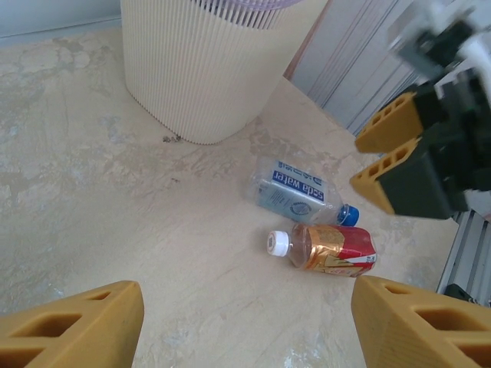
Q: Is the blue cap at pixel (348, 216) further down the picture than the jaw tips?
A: No.
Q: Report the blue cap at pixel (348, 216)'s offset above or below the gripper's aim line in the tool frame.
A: You'd move 15.4 cm down.
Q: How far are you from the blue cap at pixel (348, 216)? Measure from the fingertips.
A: roughly 35.5 cm
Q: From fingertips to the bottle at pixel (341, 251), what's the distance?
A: 29.3 cm away.
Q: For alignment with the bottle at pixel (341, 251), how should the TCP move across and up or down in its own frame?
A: Go 11.7 cm right and 15.9 cm down.
